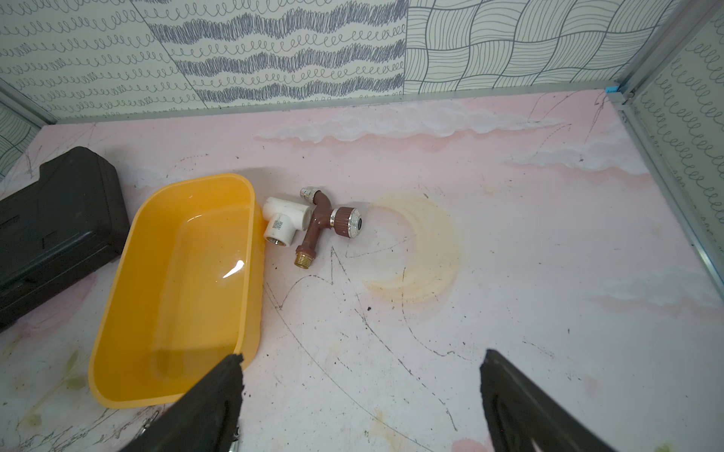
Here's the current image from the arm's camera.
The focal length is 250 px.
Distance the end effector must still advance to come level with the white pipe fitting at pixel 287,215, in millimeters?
Roughly 249 mm ahead of the tips.

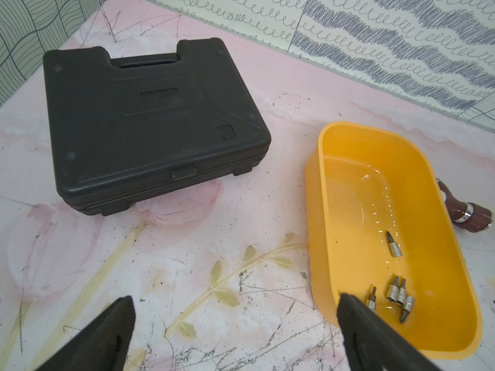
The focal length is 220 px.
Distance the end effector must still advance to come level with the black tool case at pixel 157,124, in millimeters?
Roughly 179 mm ahead of the tips.

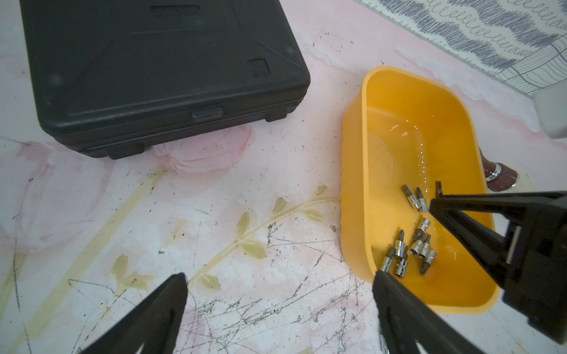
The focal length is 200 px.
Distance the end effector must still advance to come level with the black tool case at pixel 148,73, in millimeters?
Roughly 120 mm ahead of the tips.

